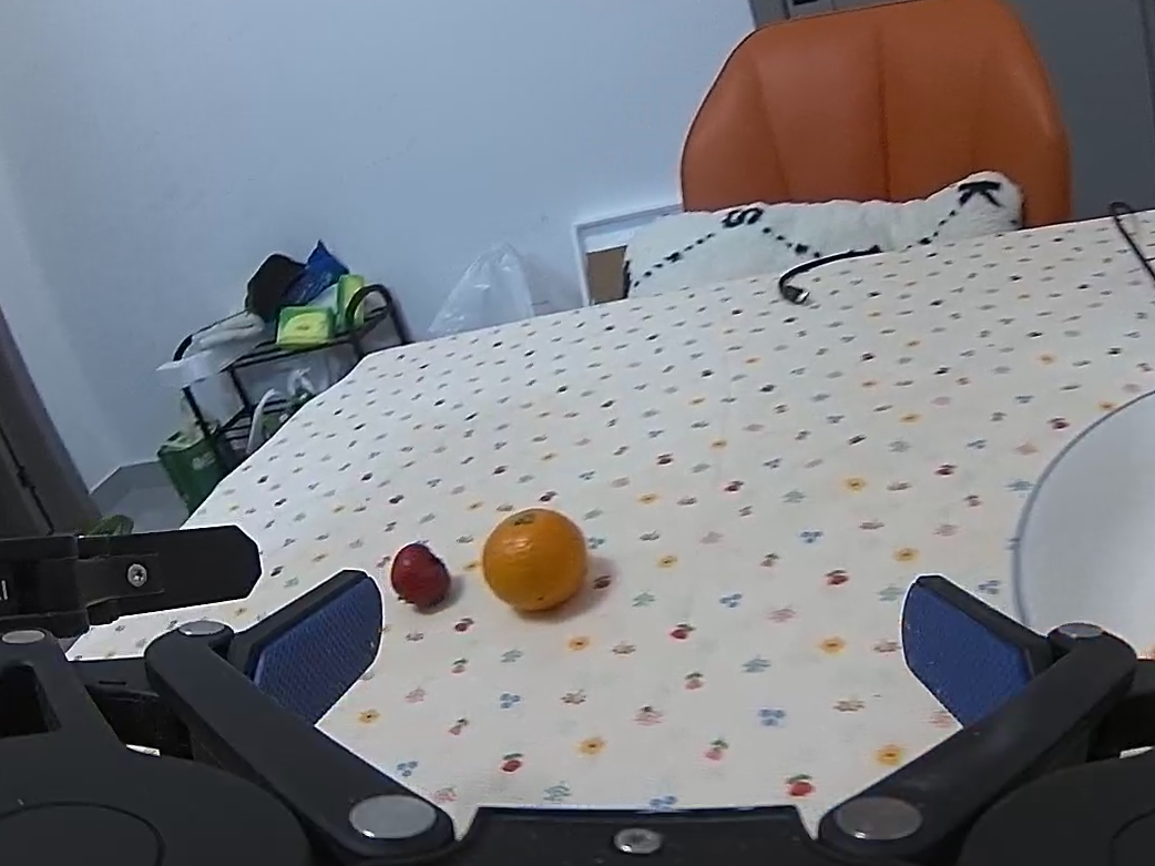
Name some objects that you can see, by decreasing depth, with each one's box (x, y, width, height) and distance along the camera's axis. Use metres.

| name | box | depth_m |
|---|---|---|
| white plastic bag | [156, 310, 117, 79] | 1.923 |
| black metal cart | [174, 284, 237, 188] | 1.921 |
| white plastic bag | [428, 244, 108, 94] | 1.702 |
| white patterned cushion | [625, 172, 398, 124] | 0.948 |
| orange fruit | [481, 509, 106, 104] | 0.292 |

